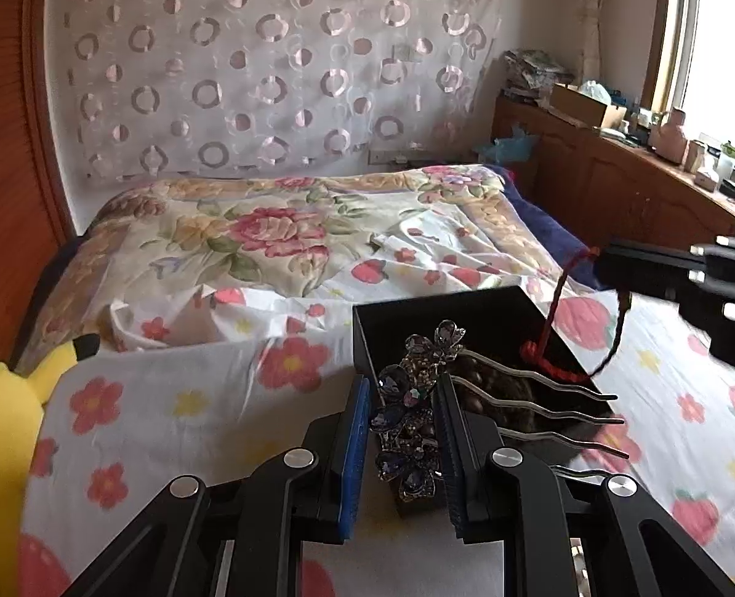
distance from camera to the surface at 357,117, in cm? I'd say 182.6 cm.
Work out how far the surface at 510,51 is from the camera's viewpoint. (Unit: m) The surface at 510,51 sits about 1.727 m away.
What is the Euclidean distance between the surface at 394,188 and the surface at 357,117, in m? About 0.854 m.
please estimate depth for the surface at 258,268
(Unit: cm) It's 82.9 cm away.
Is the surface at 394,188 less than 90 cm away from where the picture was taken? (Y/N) N.
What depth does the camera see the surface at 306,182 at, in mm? Close to 1229 mm.
